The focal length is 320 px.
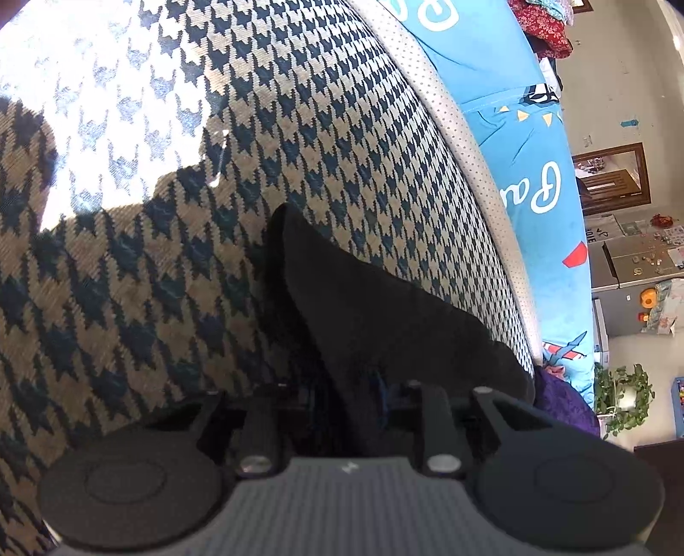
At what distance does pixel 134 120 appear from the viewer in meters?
0.099

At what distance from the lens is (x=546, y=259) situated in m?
0.489

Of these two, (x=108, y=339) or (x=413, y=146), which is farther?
(x=413, y=146)

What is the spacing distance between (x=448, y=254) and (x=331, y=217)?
0.525ft

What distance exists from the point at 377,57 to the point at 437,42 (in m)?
0.092

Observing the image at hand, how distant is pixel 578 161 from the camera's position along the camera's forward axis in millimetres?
2975

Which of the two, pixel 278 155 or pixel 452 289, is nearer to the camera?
pixel 278 155

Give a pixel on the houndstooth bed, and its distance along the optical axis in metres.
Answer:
[180, 300], 0.114 metres

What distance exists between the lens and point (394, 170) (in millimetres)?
249

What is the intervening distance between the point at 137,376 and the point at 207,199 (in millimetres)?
81

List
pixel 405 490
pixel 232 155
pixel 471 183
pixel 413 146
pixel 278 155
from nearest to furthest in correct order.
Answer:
1. pixel 405 490
2. pixel 232 155
3. pixel 278 155
4. pixel 413 146
5. pixel 471 183

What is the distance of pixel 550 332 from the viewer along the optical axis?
619mm

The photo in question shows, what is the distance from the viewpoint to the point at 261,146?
0.506 feet

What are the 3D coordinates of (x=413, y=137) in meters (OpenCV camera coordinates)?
(0.064, -0.156, 0.284)

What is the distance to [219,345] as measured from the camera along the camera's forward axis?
0.125 m

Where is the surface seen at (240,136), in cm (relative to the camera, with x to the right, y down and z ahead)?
(-5.7, -8.2, 14.4)

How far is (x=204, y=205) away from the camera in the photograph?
0.127m

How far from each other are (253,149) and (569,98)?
4.176m
